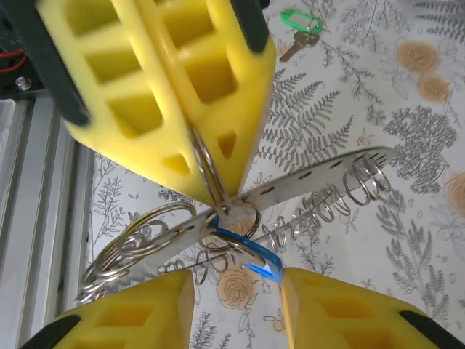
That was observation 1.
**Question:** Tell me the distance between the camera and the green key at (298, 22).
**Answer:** Approximately 30.8 centimeters

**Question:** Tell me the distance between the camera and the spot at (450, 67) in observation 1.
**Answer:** Approximately 27.2 centimeters

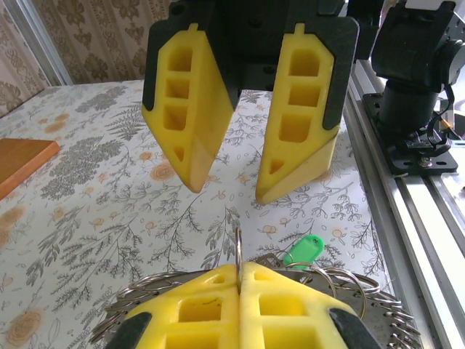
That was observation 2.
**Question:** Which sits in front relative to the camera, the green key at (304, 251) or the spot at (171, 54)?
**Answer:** The spot at (171, 54)

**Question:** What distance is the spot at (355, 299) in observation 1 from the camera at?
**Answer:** Approximately 7.0 centimeters

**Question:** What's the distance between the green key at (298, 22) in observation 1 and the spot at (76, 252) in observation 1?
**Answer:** Approximately 31.2 centimeters

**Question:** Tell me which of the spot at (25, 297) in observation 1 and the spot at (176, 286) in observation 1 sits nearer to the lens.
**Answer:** The spot at (176, 286) in observation 1

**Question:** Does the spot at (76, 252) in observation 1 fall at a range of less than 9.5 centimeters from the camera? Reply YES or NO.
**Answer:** NO

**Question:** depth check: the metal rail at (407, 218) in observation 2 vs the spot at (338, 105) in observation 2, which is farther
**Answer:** The metal rail at (407, 218) in observation 2

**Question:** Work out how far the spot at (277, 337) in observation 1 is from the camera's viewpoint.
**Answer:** Approximately 19.1 centimeters

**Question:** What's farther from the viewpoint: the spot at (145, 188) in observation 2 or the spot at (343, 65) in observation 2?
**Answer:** The spot at (145, 188) in observation 2

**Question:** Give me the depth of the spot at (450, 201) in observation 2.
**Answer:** Approximately 29.4 centimeters

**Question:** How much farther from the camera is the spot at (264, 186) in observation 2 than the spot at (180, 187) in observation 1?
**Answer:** 3.7 centimeters

